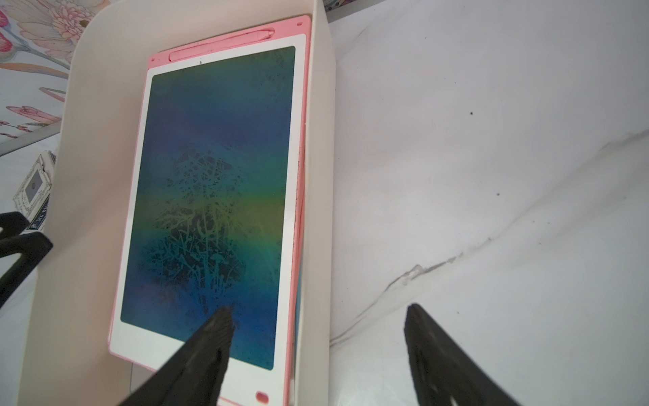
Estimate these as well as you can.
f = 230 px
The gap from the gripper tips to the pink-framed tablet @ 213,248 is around 12.4 centimetres.
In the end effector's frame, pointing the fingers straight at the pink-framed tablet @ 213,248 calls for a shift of 8.6 centimetres left and 3.1 centimetres down.
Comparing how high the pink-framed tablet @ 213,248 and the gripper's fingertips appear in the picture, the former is higher.
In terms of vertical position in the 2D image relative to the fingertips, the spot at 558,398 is further down.
